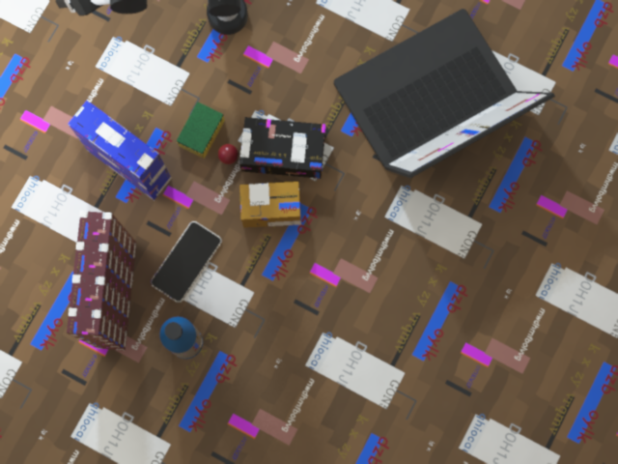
From the camera, how far is the point at (377,126), in centimetres? Roughly is fine. Spell it out. two hundred thirty-one centimetres
Say the depth of the sponge near (201,130). Measure in centimetres. Roughly is fine. Spell it out. two hundred twenty-eight centimetres
What is the depth value of the box near (269,204), in centimetres? Roughly is fine. Spell it out. two hundred twenty-one centimetres
Quick one: depth of the ball near (228,154), in centimetres? Roughly is fine. Spell it out. two hundred twenty-seven centimetres
Tell me the distance from the viewpoint to the point at (417,57). Measure in centimetres. Roughly is fine. Spell it out. two hundred thirty-three centimetres
please estimate depth for the point at (158,354)
Measure in centimetres. Roughly is fine. Spell it out. two hundred twenty-four centimetres
How far off is the ball near (228,154) from the sponge near (201,130), in centimetres? Roughly is fine. Spell it out. seven centimetres
the point at (288,124) further than 300 centimetres from cam
Return a boolean. false
